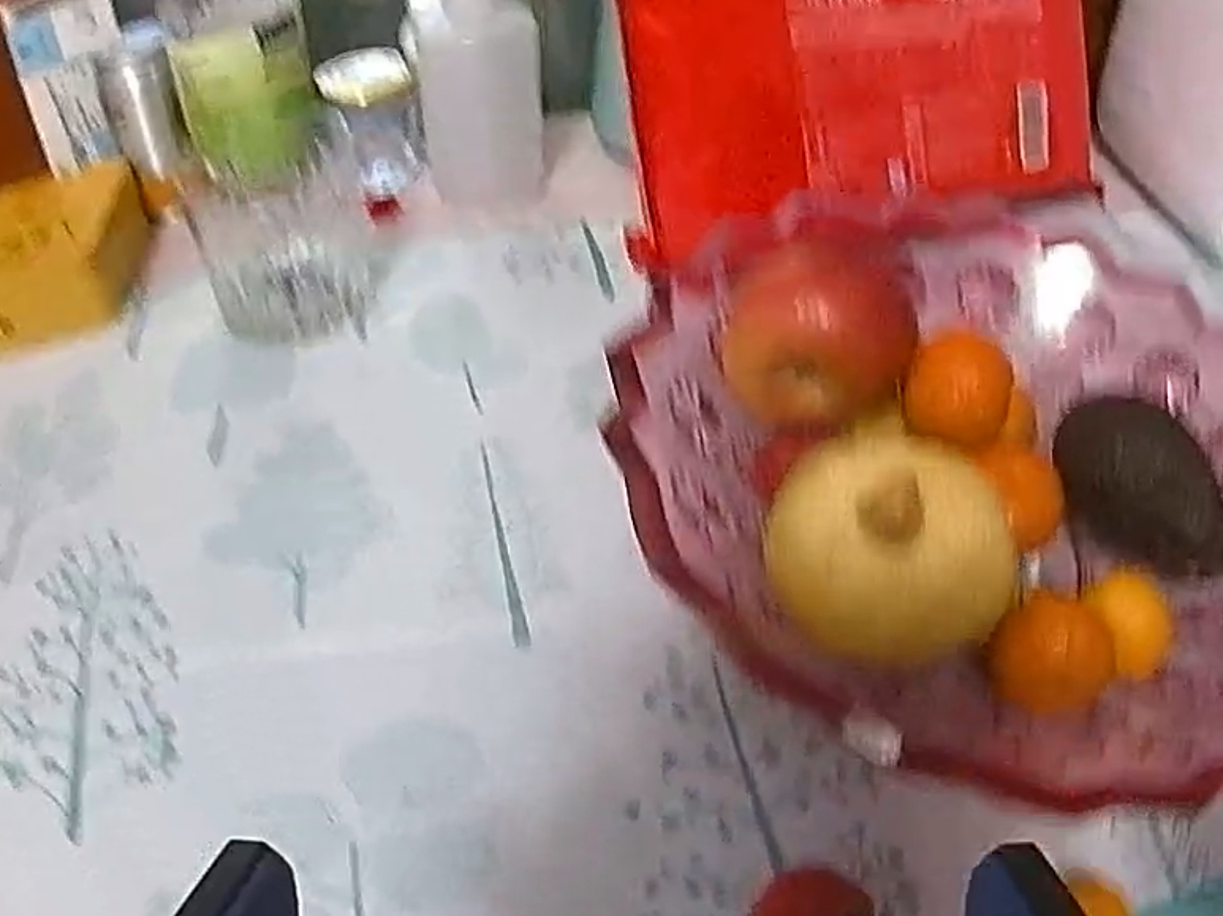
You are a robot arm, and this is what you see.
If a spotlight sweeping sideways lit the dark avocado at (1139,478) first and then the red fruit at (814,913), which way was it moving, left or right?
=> left
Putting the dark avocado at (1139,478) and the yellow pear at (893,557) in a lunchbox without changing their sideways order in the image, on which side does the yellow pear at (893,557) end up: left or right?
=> left
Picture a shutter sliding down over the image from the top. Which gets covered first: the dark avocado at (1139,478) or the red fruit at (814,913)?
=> the dark avocado
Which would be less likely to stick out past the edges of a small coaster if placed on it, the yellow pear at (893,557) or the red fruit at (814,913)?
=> the red fruit
